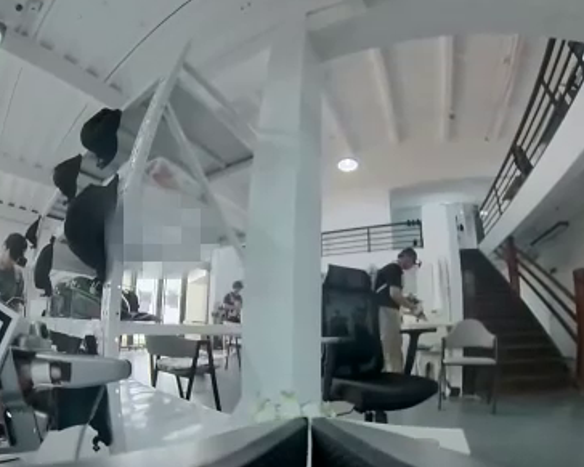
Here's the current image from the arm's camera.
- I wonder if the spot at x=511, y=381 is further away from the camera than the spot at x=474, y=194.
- No.
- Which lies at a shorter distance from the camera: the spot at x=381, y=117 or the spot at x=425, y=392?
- The spot at x=425, y=392.
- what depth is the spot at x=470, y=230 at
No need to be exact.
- 4.9 m.
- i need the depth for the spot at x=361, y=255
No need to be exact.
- 5.8 m.
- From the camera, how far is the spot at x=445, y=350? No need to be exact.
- 1.9 m.
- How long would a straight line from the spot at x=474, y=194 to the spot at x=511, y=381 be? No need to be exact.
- 4.8 m.
